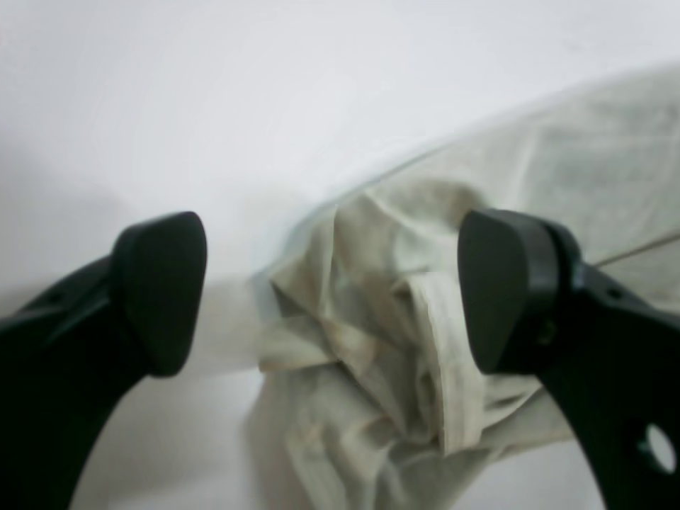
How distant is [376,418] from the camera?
195 mm

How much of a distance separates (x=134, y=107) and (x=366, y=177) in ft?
0.427

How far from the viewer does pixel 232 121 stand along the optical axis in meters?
0.202

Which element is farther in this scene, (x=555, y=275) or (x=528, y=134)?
(x=528, y=134)

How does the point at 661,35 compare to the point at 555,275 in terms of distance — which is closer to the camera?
the point at 555,275

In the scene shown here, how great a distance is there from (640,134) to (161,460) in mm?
301

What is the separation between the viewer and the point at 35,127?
0.698ft

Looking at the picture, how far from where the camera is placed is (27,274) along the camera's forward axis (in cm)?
21.5

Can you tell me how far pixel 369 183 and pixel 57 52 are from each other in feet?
0.610

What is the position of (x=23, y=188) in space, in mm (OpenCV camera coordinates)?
(-177, -37, 214)

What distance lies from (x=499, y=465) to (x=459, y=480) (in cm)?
2.3

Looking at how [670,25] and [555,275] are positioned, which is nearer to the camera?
[555,275]

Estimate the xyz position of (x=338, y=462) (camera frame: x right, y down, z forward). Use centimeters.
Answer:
(-0.1, 10.6, 19.6)

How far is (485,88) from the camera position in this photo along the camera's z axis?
18.9 centimetres

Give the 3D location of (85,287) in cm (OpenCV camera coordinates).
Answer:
(-4.9, 0.6, 7.3)

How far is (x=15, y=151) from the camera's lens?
214mm

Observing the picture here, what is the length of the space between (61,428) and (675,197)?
0.826 ft

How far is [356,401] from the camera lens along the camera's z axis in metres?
0.197

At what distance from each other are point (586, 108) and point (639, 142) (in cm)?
3.2

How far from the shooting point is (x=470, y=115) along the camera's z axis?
190 mm

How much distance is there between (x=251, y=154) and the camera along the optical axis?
0.662 ft
